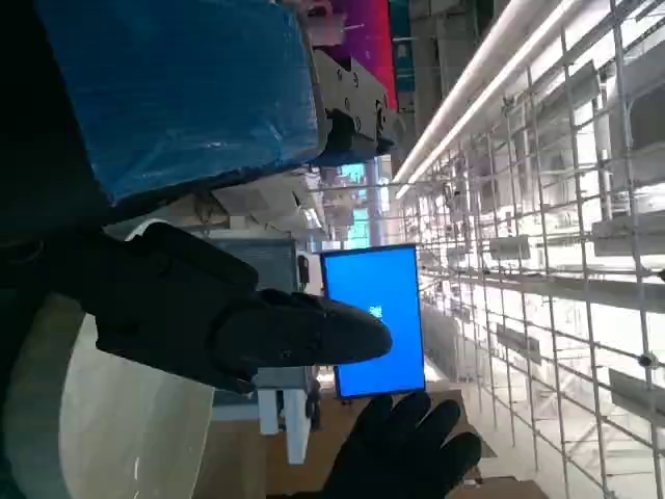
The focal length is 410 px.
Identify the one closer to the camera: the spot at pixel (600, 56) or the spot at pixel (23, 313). The spot at pixel (23, 313).
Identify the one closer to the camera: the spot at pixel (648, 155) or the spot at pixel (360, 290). The spot at pixel (360, 290).
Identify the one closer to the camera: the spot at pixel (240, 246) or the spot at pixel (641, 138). The spot at pixel (240, 246).
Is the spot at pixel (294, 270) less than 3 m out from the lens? Yes.
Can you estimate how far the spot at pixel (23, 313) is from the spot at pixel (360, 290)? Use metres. 1.47 m.
